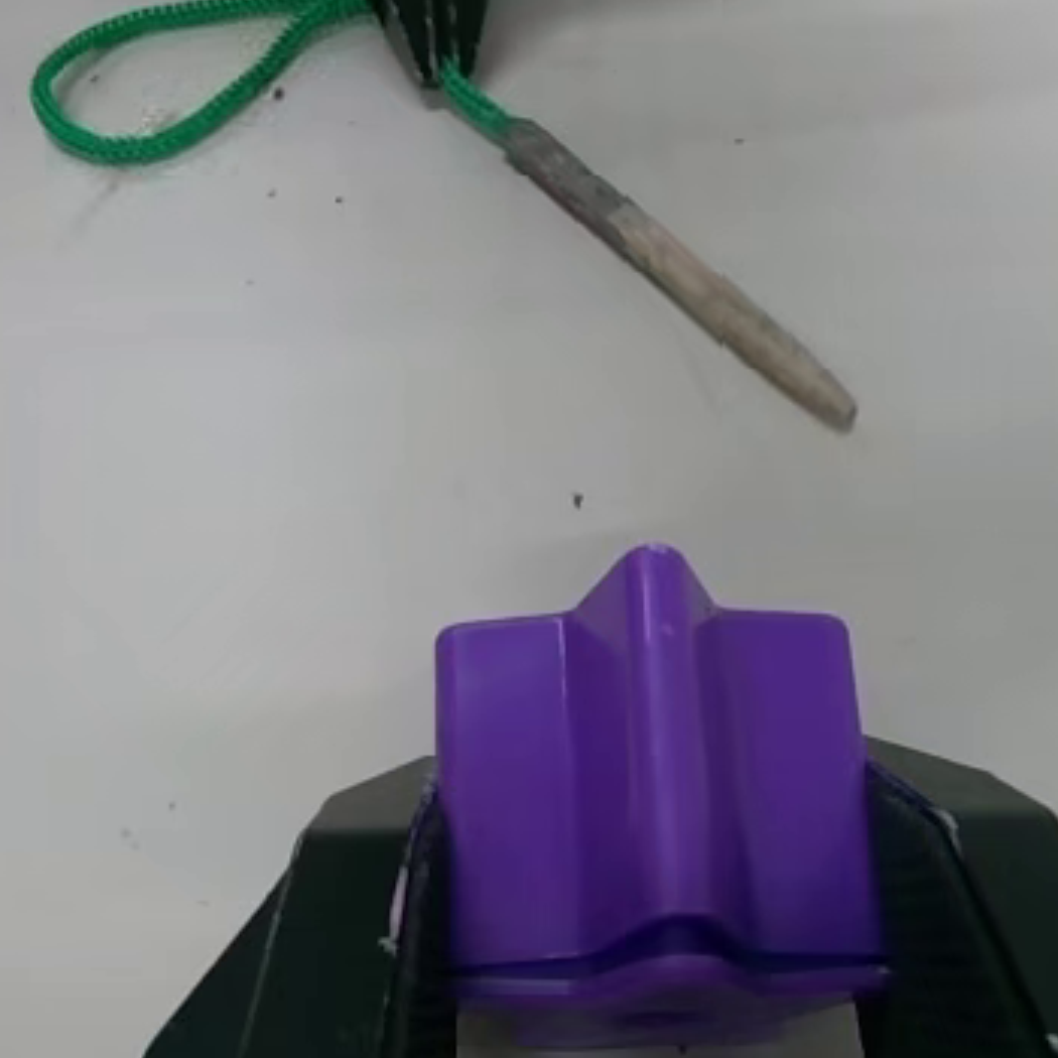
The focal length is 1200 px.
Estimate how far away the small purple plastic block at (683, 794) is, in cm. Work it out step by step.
Physical size ~ 3.0 cm
Opposite edges: (444, 810), (864, 782)
Size in pixels = sqrt((864 - 444)**2 + (810 - 782)**2) = 421 px
Distance = focal length * physical size / size in pixels = 1200 * 3.0 / 421 = 8.6 cm
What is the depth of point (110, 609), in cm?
11.9
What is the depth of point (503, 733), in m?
0.086
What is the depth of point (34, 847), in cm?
10.9
